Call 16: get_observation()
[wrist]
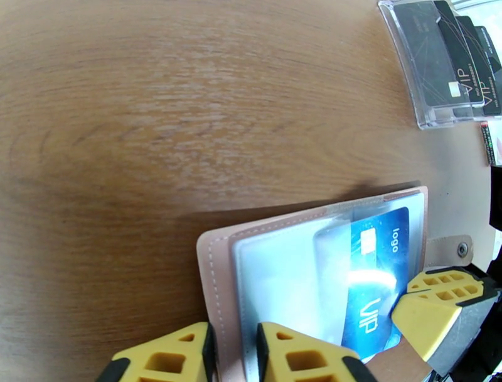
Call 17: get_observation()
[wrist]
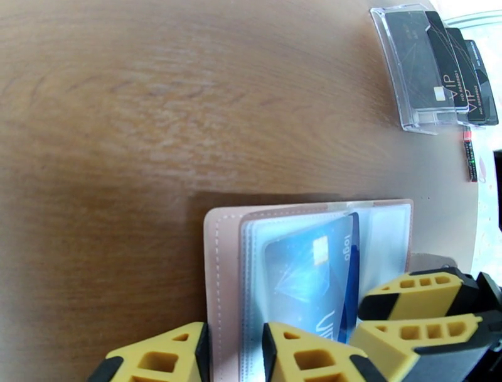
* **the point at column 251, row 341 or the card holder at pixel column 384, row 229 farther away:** the card holder at pixel column 384, row 229
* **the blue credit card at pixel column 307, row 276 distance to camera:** 101mm
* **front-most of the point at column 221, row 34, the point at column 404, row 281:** the point at column 221, row 34
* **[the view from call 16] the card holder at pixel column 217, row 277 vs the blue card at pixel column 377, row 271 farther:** the blue card
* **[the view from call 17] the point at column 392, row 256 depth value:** 146mm
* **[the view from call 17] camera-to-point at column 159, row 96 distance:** 80mm
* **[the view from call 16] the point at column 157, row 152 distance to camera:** 83mm
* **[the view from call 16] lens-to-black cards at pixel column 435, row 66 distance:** 128mm
